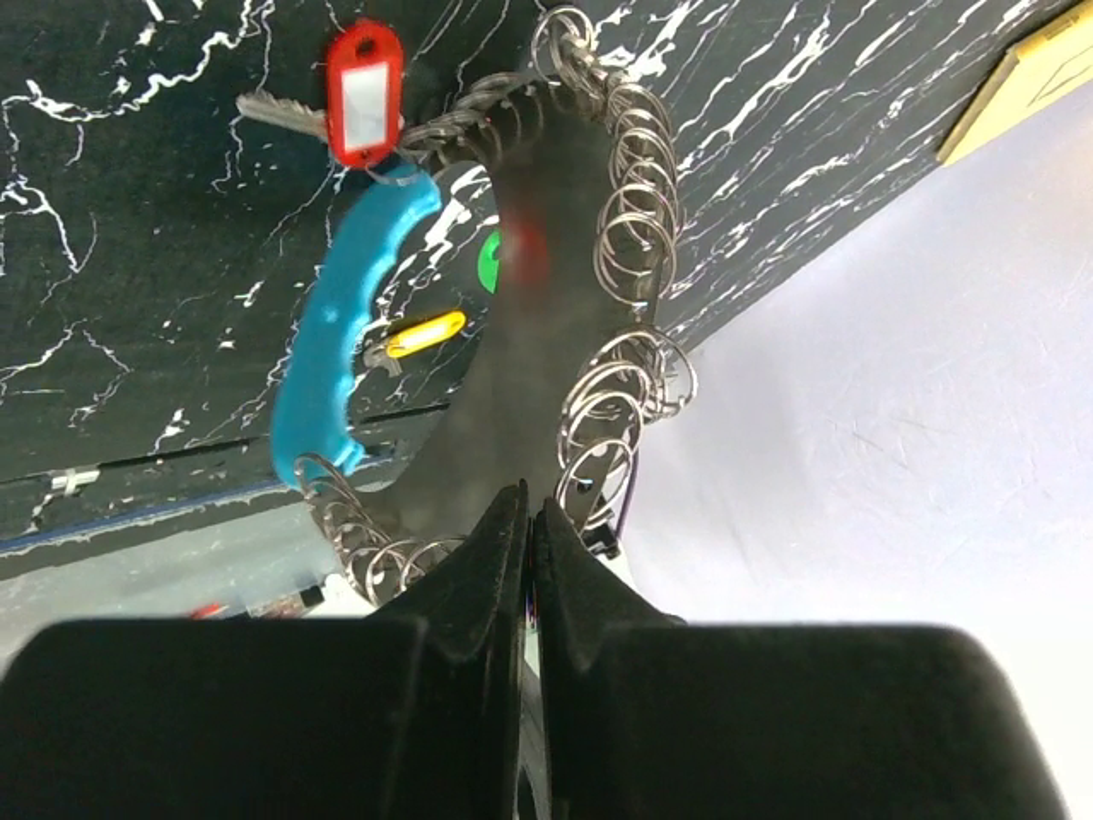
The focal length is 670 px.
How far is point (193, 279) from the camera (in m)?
0.231
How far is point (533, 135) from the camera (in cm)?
20.3
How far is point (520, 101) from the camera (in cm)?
20.8
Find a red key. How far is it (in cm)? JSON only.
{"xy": [366, 55], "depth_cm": 18.3}
